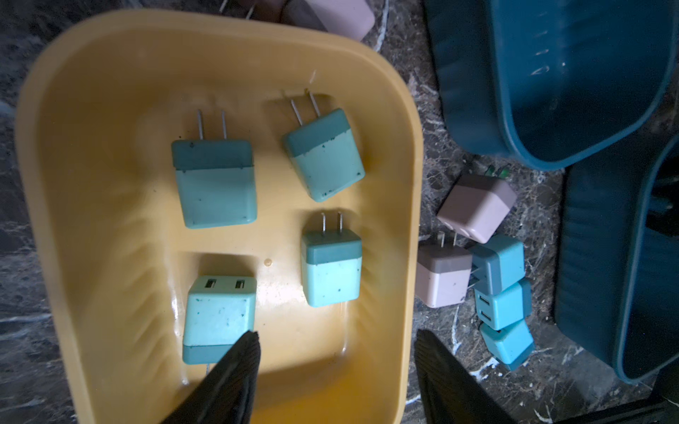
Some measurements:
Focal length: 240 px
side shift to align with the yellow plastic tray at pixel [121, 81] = left by 10.0 centimeters
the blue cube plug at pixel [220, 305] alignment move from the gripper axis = left by 7.1 centimeters, down by 2.9 centimeters
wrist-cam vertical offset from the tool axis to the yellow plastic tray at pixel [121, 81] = up by 8.7 centimeters
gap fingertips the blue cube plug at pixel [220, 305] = 8.9 centimeters
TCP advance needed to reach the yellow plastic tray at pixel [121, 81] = 6.2 centimeters
